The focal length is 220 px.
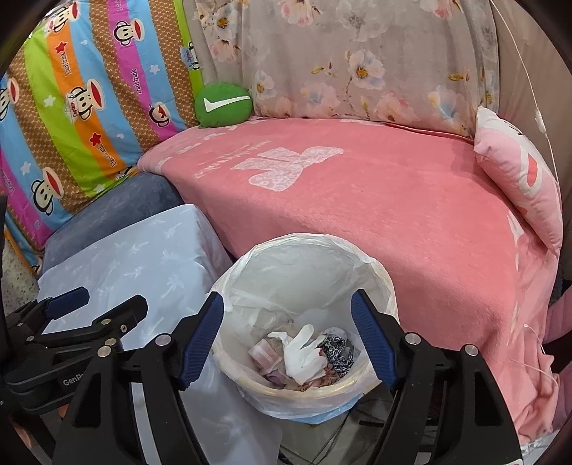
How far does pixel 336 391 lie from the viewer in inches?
6.95

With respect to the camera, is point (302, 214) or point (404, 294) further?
point (302, 214)

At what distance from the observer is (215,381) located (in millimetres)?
208

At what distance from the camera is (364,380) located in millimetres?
184

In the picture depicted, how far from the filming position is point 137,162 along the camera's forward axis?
95.0cm

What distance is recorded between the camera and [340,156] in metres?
0.530

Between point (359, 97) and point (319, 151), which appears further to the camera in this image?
point (359, 97)

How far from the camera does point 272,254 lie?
1.185 feet

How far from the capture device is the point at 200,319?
86 mm

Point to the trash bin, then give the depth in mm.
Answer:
(379, 286), 278 mm

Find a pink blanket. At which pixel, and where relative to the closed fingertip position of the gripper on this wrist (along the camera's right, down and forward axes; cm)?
(358, 215), offset (11.3, -7.8, 21.6)

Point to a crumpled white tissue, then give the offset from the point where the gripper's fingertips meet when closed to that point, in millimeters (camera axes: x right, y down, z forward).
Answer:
(304, 352), offset (28, 160, 223)

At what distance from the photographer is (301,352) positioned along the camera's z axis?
353mm

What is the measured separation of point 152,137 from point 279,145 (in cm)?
79.8

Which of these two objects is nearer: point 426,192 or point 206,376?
point 206,376

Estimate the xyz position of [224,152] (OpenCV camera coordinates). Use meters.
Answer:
(-0.219, -0.306, 0.704)

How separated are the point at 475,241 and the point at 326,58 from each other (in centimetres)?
87.5

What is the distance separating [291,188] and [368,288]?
0.793 ft

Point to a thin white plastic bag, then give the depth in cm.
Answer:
[250, 286], 35.6 cm

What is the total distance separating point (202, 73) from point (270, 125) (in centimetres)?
67.8

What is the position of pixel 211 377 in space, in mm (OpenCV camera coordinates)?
(-88, 159, 211)
